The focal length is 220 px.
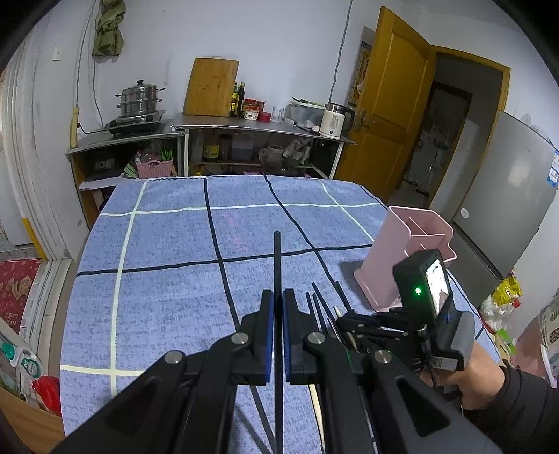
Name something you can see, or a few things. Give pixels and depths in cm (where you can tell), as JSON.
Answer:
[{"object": "yellow door", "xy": [391, 101], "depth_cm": 127.6}, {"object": "kettle", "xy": [334, 121], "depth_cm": 119.9}, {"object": "grey fridge", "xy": [507, 196]}, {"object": "wooden cutting board", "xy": [211, 87], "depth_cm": 114.5}, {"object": "steamer pot", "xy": [140, 98], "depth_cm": 82.4}, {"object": "dark sleeve", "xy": [524, 395]}]

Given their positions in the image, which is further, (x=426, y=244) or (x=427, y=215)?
(x=427, y=215)

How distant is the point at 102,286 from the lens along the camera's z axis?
23.3 centimetres

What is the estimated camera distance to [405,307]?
0.529 ft

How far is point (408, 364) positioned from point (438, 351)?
3.0cm

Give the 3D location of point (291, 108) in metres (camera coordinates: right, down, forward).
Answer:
(0.115, -0.978, 1.388)

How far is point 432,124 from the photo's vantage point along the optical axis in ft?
8.42

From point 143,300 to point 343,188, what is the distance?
1.989 ft

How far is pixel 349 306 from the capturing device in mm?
302

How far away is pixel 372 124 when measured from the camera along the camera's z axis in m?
1.38

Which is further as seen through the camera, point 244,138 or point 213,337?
point 244,138

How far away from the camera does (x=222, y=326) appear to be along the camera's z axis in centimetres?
24.6

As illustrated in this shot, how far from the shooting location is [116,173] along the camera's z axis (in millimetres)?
982

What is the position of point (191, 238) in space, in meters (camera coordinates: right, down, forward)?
(-0.147, -0.004, 0.352)

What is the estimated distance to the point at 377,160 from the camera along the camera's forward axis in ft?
5.38

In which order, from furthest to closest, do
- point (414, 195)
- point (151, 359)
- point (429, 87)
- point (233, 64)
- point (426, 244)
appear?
1. point (414, 195)
2. point (429, 87)
3. point (233, 64)
4. point (426, 244)
5. point (151, 359)

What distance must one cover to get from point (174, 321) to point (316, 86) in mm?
1832

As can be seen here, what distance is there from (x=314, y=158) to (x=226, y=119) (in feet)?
2.66
